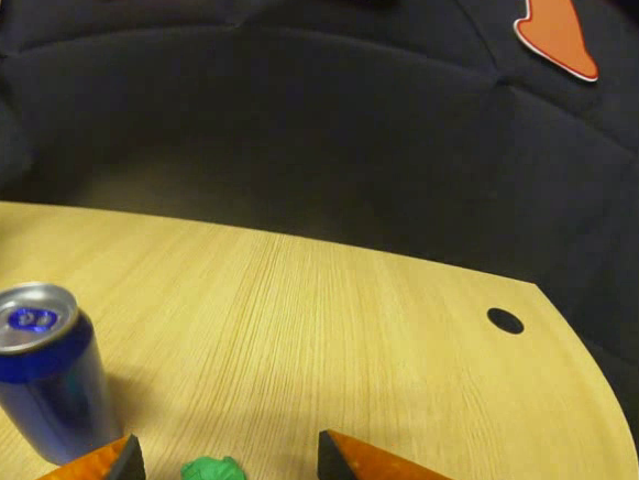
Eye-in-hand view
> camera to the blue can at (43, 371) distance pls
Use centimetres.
Roughly 9.2 cm.
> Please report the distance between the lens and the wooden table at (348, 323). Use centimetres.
32.8 cm.
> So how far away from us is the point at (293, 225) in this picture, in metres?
0.498 m from the camera.
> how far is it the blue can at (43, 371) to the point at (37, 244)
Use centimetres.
approx 36.0 cm
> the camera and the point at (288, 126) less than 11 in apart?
no
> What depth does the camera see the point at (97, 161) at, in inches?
I'd say 16.9 in.
